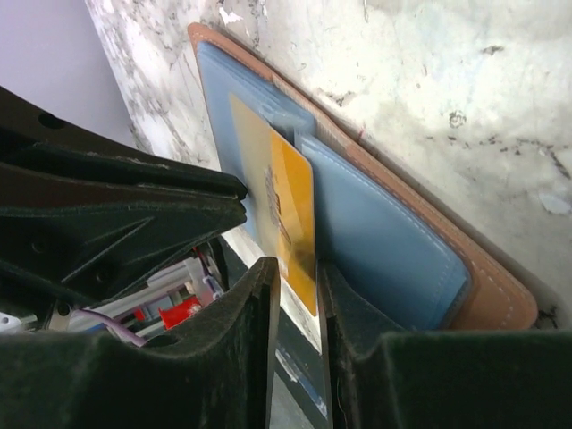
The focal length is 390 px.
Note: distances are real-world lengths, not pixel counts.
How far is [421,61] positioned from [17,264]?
0.511 ft

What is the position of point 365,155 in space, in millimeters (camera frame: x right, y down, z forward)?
(21, -15, 100)

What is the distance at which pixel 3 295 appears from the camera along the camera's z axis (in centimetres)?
16.3

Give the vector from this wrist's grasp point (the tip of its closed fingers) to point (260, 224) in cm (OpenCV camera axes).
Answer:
(-1.6, -1.5, 2.9)

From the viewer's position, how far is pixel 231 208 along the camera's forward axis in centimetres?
16.3

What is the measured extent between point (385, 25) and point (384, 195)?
0.125ft

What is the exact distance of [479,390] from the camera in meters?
0.029

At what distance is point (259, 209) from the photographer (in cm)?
17.1

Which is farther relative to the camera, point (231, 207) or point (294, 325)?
point (294, 325)

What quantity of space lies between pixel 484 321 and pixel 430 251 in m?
0.019

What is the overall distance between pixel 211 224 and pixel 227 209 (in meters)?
0.011

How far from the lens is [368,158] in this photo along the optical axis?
0.099 metres

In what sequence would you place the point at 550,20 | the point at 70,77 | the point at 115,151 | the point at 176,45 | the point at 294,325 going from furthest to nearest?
the point at 70,77
the point at 294,325
the point at 176,45
the point at 115,151
the point at 550,20

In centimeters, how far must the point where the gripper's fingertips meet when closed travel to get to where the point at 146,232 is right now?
6.6

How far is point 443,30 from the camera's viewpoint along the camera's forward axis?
0.068 metres

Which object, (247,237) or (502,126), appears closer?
(502,126)

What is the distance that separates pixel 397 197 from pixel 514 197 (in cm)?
2.9

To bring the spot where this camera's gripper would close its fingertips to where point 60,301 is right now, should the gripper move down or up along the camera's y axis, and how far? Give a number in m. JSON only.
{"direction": "down", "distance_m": 0.019}

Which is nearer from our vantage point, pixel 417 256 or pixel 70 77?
pixel 417 256

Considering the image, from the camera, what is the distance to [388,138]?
0.093 m

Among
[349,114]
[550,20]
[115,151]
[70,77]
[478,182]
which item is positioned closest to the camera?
[550,20]

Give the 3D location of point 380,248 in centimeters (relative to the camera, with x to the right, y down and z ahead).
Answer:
(2.6, 0.9, 10.4)

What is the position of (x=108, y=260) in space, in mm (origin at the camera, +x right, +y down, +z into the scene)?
(-79, 21, 178)

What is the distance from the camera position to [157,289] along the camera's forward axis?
655mm

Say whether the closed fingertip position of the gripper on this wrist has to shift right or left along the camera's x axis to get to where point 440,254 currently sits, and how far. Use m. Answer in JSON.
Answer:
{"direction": "right", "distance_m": 0.030}

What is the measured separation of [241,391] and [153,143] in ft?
1.507

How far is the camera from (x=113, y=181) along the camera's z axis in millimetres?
166
